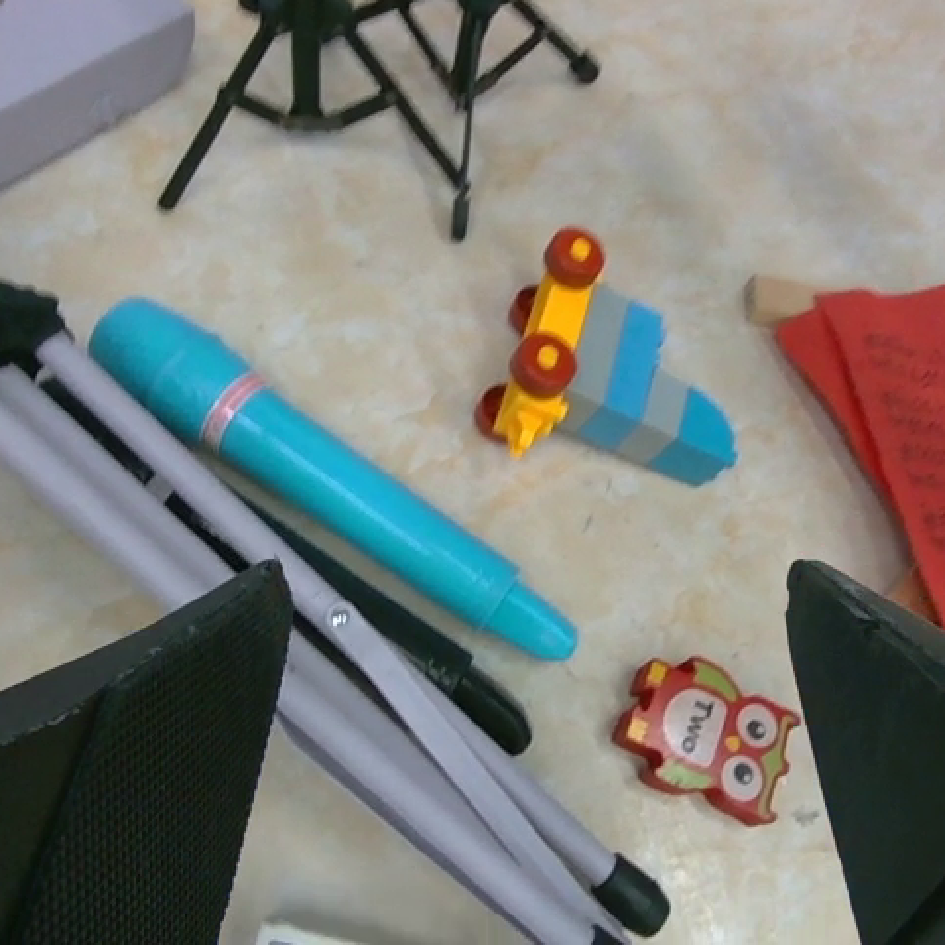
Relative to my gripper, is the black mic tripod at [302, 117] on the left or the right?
left
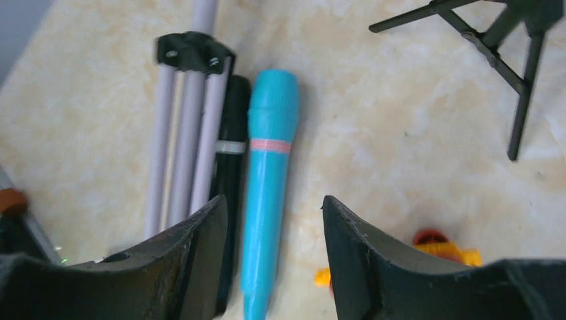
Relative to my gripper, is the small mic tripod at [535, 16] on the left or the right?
right
